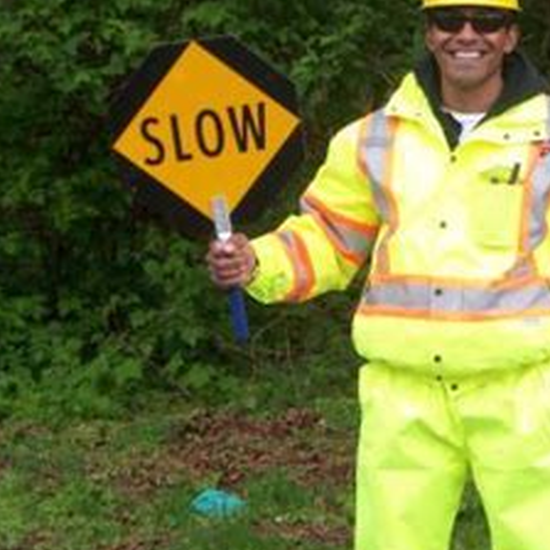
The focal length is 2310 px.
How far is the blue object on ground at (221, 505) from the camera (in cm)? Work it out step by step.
Endpoints: (191, 503), (244, 503)
True size: about 20.5 cm
Size in pixels = 244 - 191 = 53 px
Depth = focal length * true size / size in pixels = 2310 * 20.5 / 53 = 893.5 cm
